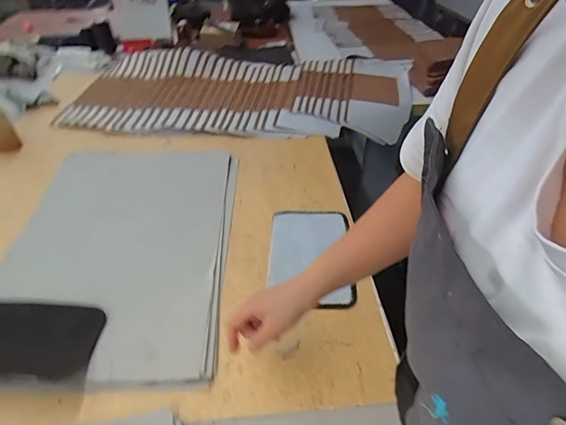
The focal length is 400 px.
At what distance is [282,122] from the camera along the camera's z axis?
3.295ft

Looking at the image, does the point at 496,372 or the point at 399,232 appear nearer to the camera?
the point at 496,372

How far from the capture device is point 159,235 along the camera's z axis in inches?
30.72

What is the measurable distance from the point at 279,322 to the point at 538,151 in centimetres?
34.1

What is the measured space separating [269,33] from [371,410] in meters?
1.303

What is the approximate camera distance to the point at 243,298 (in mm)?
613

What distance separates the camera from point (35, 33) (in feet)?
4.689

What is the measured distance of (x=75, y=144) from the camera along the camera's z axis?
968 mm

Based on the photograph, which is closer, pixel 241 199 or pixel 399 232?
pixel 399 232

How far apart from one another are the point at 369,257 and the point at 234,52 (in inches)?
40.84

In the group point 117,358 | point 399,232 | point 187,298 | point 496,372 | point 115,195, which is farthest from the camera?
point 115,195

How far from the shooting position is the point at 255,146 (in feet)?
3.055

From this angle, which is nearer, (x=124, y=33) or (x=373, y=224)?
(x=373, y=224)

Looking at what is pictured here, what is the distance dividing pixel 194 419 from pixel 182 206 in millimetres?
438

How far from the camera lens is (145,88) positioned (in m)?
1.147

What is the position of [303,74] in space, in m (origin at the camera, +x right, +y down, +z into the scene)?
(0.061, -0.417, 1.205)

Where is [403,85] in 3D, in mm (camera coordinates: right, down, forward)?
(357, -376, 1188)

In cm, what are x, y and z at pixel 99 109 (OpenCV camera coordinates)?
(-46.9, -26.2, 102.0)

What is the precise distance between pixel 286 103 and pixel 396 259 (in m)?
0.690

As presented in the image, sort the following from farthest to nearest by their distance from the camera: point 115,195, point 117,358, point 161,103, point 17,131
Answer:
point 161,103 → point 17,131 → point 115,195 → point 117,358

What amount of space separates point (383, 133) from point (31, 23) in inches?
49.34

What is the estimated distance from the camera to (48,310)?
1.926 feet

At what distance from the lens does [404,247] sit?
18.31 inches
